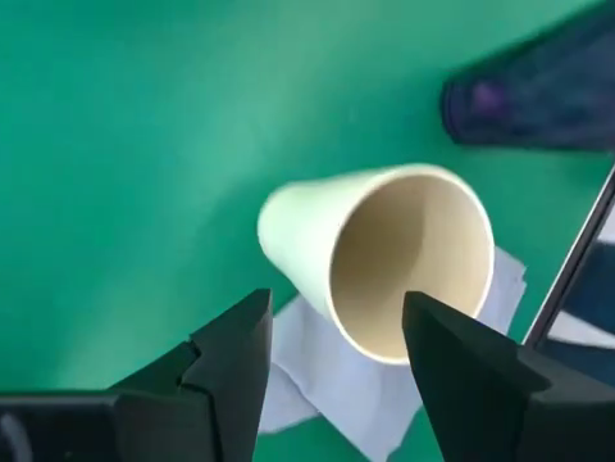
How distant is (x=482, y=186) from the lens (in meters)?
0.330

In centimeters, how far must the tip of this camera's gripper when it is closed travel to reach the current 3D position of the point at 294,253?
7.7

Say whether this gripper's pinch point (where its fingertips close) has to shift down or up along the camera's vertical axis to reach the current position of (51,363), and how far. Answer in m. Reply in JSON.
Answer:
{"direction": "down", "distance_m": 0.056}

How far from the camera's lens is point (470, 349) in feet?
0.241

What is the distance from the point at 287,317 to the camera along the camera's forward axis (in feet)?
0.895

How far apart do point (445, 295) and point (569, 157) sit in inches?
10.25

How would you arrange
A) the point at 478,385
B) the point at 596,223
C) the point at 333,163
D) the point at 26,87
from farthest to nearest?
the point at 596,223 > the point at 333,163 > the point at 26,87 > the point at 478,385

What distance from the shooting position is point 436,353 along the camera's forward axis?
0.086 metres

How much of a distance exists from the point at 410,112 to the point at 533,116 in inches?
3.28

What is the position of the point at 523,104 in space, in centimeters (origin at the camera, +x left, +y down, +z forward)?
(-12.5, -7.3, 24.0)

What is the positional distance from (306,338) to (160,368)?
0.223 m

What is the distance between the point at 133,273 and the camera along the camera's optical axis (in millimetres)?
243

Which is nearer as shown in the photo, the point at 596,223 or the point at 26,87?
the point at 26,87

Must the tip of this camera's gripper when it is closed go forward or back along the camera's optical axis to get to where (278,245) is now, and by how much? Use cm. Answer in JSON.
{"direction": "forward", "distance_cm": 10.8}

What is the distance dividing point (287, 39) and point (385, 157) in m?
0.101

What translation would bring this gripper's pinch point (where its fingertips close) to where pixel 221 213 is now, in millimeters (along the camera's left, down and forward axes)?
(62, -31, 147)

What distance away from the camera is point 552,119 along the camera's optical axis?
0.230 m

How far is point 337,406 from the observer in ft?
0.957

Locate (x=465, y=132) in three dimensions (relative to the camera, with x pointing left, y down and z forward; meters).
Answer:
(-0.110, -0.068, 0.291)

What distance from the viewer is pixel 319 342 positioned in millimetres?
282

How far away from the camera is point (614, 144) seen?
0.214m

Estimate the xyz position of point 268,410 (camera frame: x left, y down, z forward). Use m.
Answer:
(0.027, 0.122, 0.280)

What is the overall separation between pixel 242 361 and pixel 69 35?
22.3cm

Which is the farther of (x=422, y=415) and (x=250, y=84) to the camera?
(x=422, y=415)

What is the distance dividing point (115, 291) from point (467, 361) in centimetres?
21.8

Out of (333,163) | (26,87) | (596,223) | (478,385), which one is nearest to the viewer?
(478,385)
